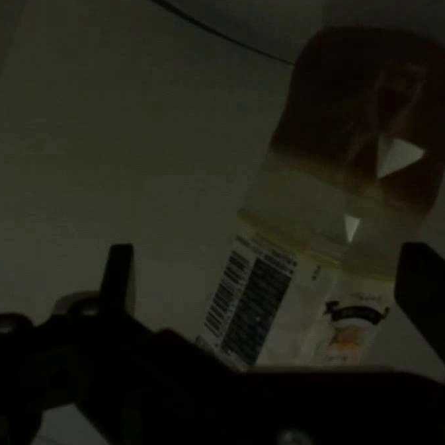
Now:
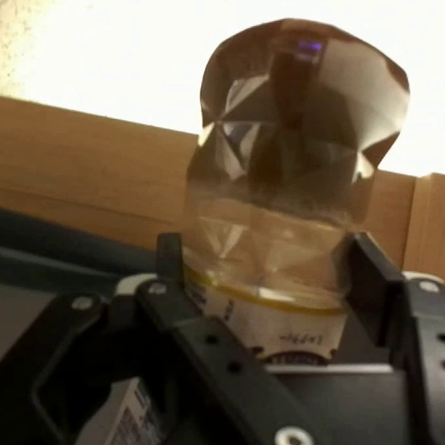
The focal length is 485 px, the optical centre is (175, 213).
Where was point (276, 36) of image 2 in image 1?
moved
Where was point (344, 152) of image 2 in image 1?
moved
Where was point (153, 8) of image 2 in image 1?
out of view
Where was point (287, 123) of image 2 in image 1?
moved
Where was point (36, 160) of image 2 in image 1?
out of view
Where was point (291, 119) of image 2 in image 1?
moved
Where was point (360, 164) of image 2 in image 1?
moved
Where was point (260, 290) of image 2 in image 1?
moved
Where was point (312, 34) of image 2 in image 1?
moved
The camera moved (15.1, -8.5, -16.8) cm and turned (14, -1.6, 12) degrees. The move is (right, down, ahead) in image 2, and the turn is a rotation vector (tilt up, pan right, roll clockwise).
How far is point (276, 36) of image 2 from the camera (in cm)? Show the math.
Same point in image 1: it moved, so can't triangulate
Depth by eye ≈ 15.1 cm
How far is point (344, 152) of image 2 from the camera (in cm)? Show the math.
Same point in image 1: it moved, so can't triangulate
Depth by eye ≈ 15.6 cm
